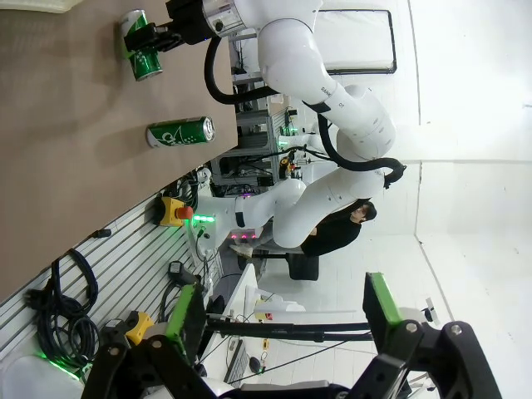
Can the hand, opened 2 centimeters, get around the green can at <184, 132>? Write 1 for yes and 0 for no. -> 0
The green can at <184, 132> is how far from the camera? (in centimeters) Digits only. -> 54.9
